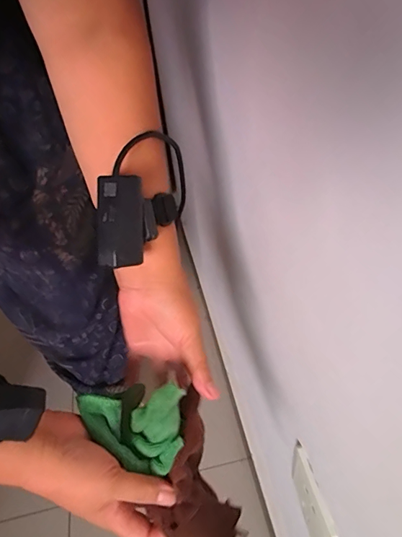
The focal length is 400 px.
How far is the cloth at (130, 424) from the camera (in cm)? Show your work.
Opposite edges: (76, 397), (184, 396)
Real span ~ 8.8 cm
Span in pixels = sqrt((184 - 76)**2 + (397 - 396)**2) = 108 px
Distance from the camera = focal length * real span / span in pixels = 400 * 8.8 / 108 = 32.6 cm
